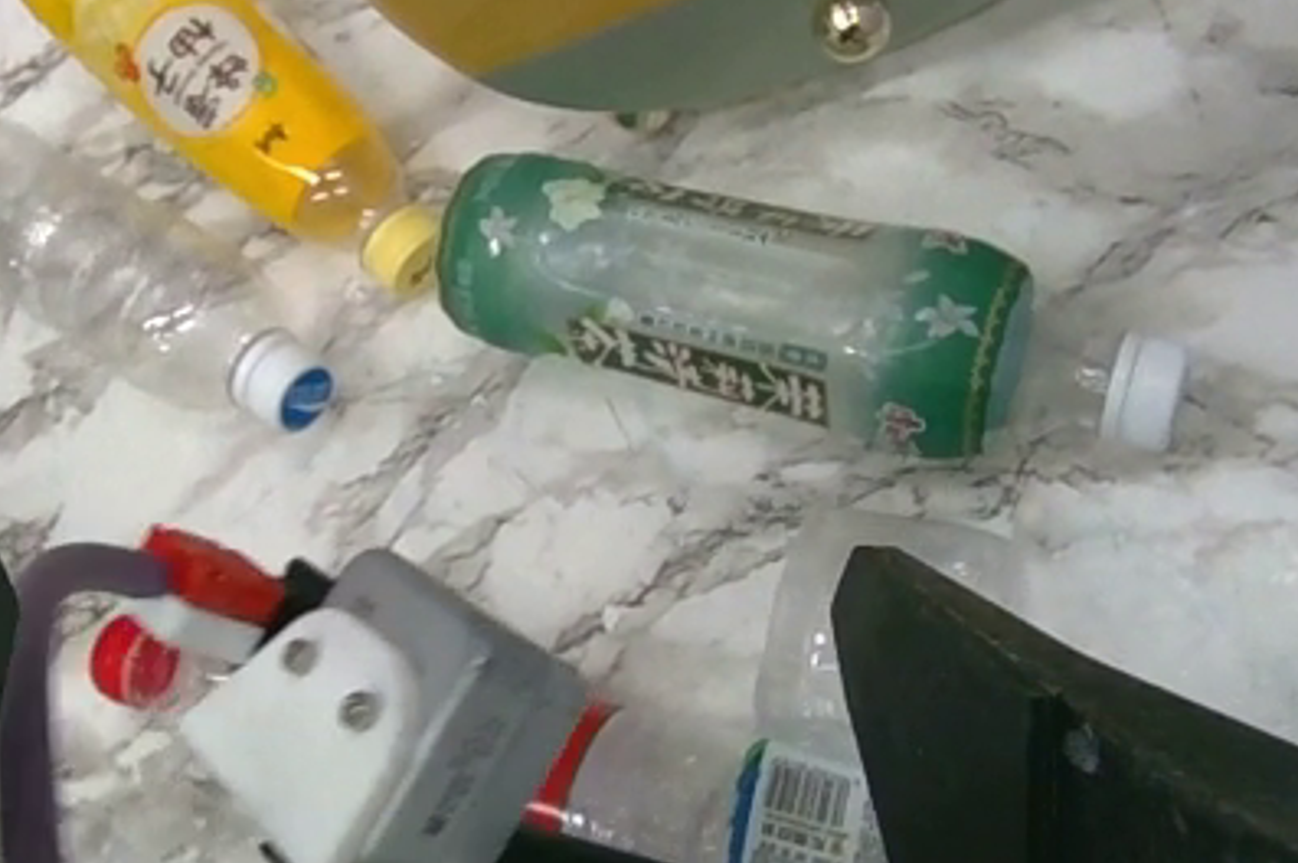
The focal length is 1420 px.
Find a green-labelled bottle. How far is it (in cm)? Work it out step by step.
Position in the image: (848, 325)
Endpoints: (443, 239), (1178, 397)
Span in the image = sqrt((1178 - 443)**2 + (397 - 239)**2) = 752 px
Real span ~ 21.7 cm
Distance from the camera = focal length * real span / span in the image = 1420 * 21.7 / 752 = 41.0 cm
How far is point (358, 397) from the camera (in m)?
0.53
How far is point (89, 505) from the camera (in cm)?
56.7
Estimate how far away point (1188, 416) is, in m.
0.41
